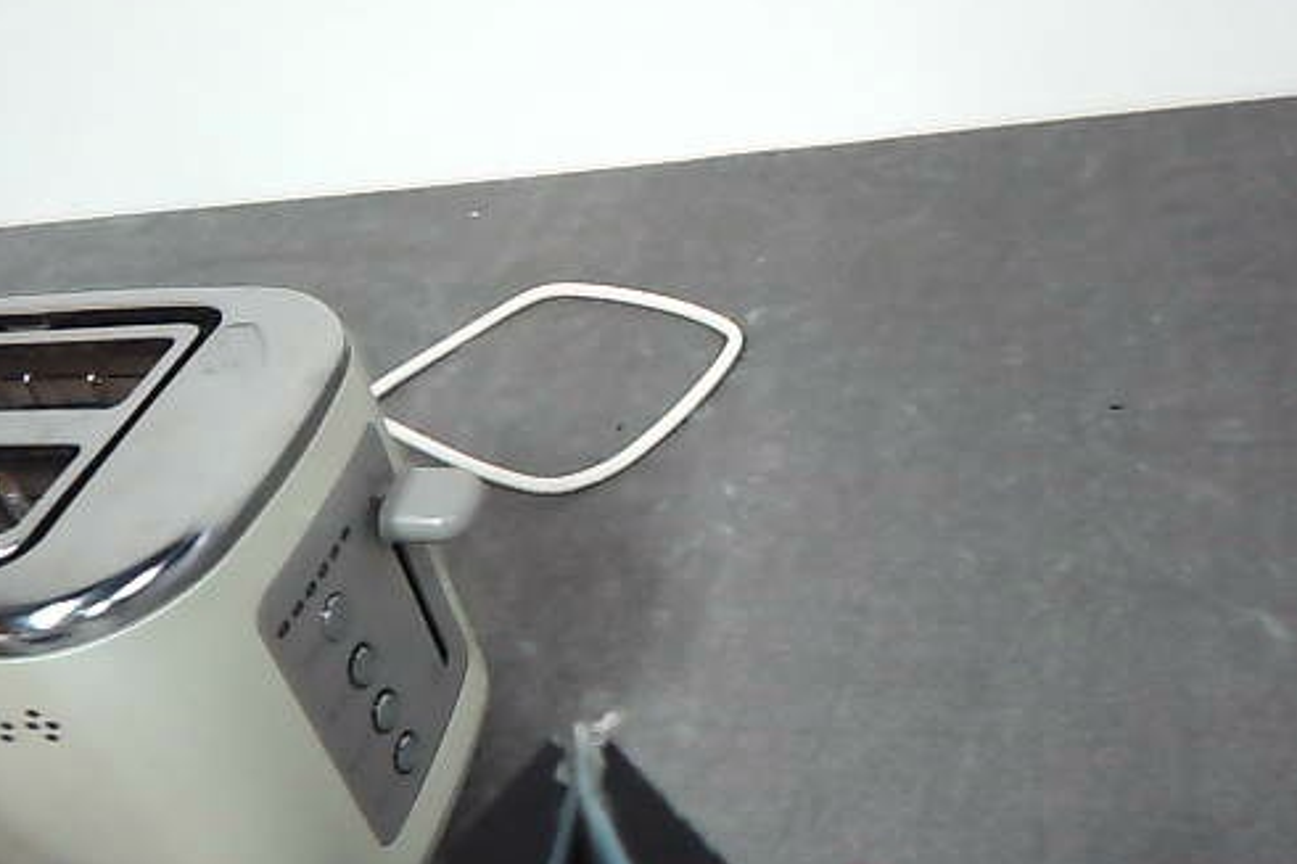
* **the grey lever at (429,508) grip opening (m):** 0.029
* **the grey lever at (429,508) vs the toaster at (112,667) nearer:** toaster
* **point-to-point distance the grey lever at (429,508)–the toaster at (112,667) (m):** 0.101
